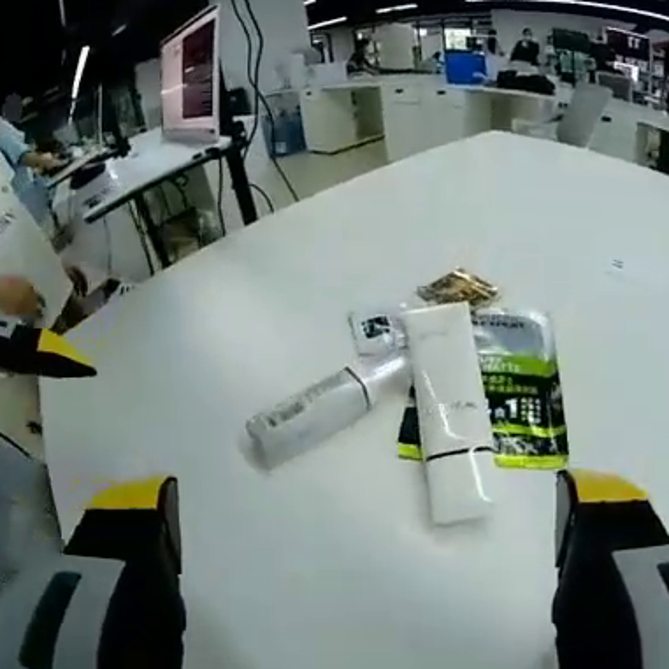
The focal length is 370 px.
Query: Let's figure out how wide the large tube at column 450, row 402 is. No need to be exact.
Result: 4 centimeters wide.
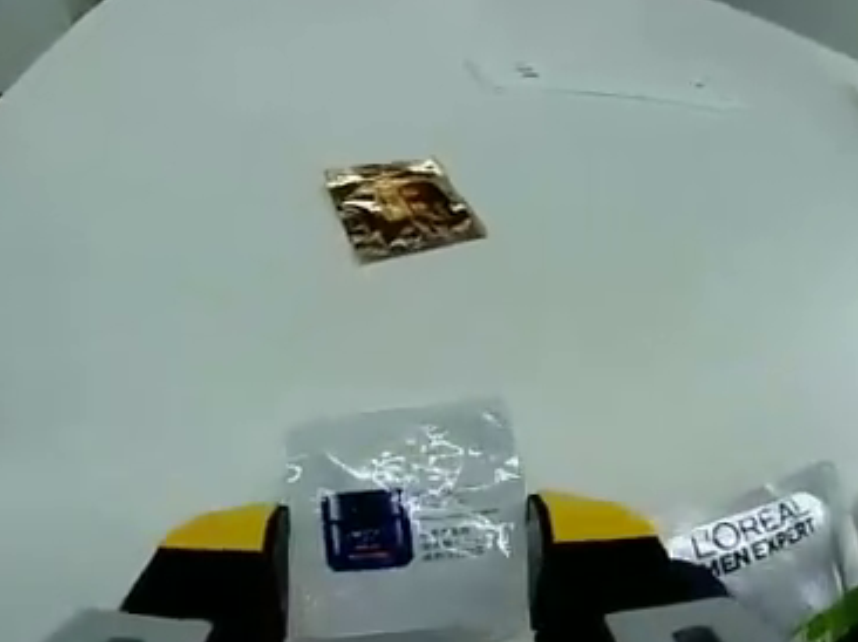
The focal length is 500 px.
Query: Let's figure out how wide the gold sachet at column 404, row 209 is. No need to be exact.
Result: 6 centimeters wide.
